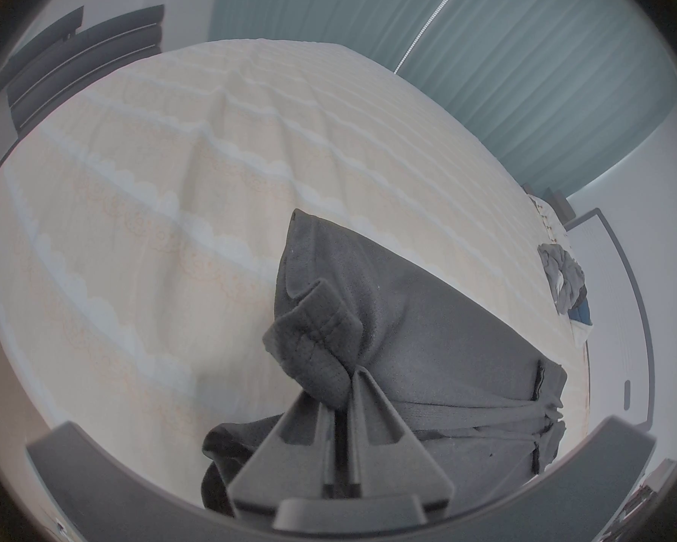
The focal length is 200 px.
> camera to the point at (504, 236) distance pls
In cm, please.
about 32 centimeters
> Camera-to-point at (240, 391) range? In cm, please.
about 8 centimeters
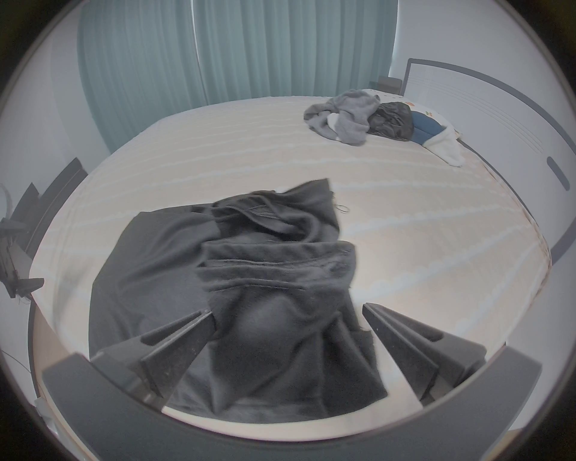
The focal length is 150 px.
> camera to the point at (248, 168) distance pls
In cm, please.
about 25 centimeters
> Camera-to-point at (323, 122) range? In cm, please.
about 35 centimeters
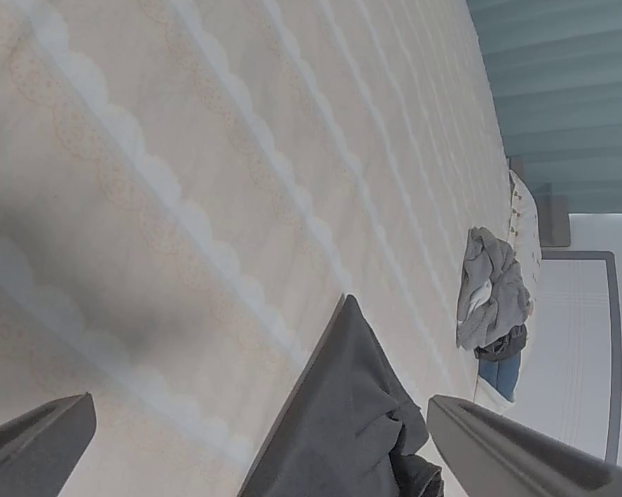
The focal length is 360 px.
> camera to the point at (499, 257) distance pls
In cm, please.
about 69 centimeters
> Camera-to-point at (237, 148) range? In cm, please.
about 20 centimeters
